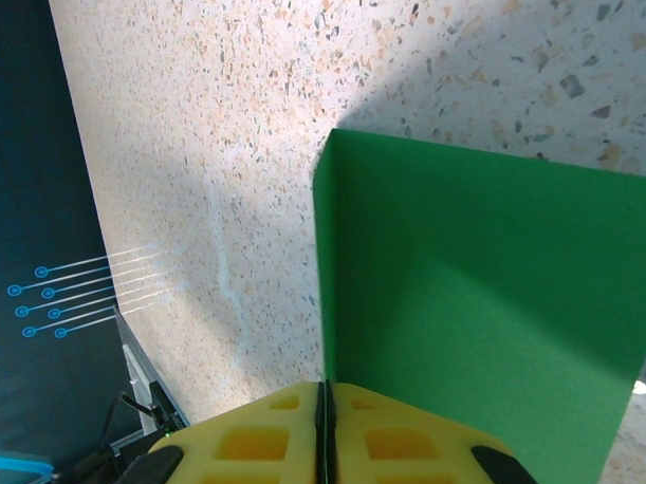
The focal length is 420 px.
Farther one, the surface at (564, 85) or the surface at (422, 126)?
The surface at (422, 126)
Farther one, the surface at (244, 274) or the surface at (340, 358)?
The surface at (244, 274)
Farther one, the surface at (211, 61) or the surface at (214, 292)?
The surface at (214, 292)
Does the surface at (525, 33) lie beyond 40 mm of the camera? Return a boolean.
True
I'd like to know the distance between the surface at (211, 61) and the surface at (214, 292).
145 mm
